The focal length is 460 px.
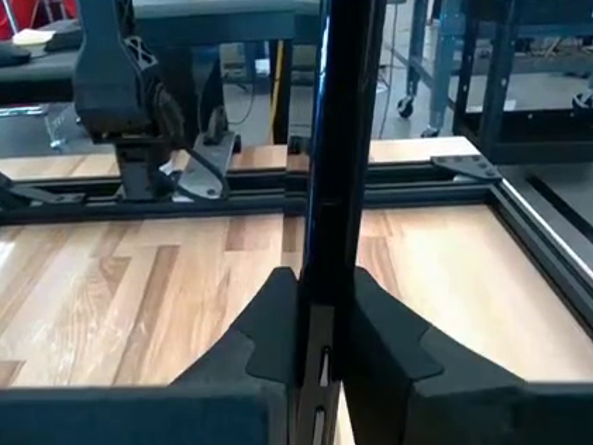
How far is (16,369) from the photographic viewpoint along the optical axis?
1.043 ft

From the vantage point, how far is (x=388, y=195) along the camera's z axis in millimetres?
488

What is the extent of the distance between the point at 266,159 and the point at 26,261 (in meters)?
0.30

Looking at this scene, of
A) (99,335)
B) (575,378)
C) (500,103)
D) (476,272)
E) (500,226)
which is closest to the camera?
(575,378)

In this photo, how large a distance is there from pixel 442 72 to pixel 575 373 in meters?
2.31

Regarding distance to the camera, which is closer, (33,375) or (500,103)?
(33,375)

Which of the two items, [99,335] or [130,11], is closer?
[99,335]

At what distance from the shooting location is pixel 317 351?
0.302 ft

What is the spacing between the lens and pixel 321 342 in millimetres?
91

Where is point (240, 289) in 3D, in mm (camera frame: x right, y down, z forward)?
(-48, 56, 387)

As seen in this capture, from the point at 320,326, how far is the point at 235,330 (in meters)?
0.02

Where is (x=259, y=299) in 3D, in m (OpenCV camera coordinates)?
(-0.007, 0.014, 0.085)

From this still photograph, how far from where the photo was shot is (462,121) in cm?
229.2

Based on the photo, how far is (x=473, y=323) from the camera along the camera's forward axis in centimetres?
34.9

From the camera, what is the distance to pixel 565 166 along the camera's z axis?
2294mm

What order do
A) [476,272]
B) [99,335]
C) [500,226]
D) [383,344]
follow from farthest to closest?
1. [500,226]
2. [476,272]
3. [99,335]
4. [383,344]

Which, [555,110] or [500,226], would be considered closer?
[500,226]

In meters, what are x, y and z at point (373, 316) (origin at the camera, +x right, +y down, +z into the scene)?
(0.013, 0.016, 0.079)

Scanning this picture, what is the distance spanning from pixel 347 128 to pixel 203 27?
2.275 ft

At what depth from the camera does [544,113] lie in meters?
2.36

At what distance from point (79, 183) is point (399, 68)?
301.8 centimetres

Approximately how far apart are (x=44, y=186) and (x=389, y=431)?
0.55 m

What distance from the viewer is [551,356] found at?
1.051 ft
